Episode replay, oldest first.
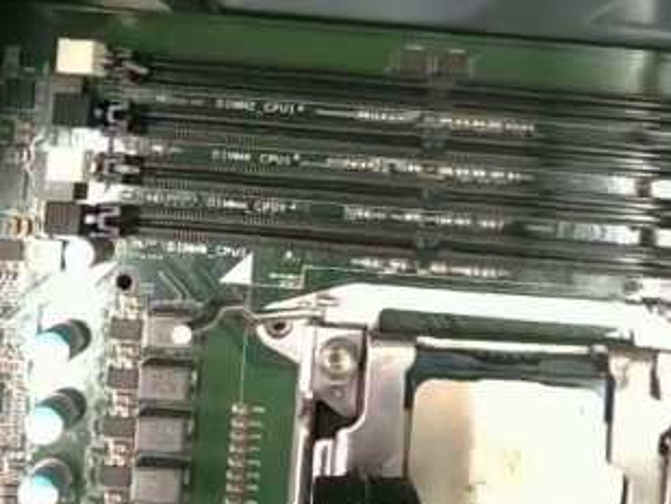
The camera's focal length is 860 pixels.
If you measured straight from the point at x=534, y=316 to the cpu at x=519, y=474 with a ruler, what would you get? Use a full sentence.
The vector from the point at x=534, y=316 to the cpu at x=519, y=474 has a length of 1.3 inches.

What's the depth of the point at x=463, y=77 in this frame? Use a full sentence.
The point at x=463, y=77 sits 7.0 inches from the camera.

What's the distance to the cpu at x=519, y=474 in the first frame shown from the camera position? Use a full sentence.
The camera is separated from the cpu at x=519, y=474 in the first frame shown by 7.0 inches.

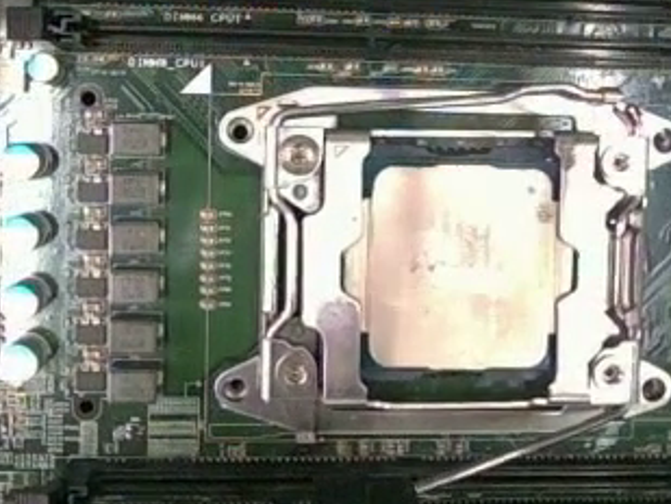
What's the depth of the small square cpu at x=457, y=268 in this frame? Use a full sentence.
The distance between the lens and the small square cpu at x=457, y=268 is 7.3 inches.

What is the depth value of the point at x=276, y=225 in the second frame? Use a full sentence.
Measured from the camera, the point at x=276, y=225 in the second frame is 7.3 inches away.

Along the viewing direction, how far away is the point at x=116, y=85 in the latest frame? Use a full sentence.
The point at x=116, y=85 in the latest frame sits 7.1 inches from the camera.

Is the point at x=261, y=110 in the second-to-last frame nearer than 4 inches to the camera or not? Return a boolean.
False

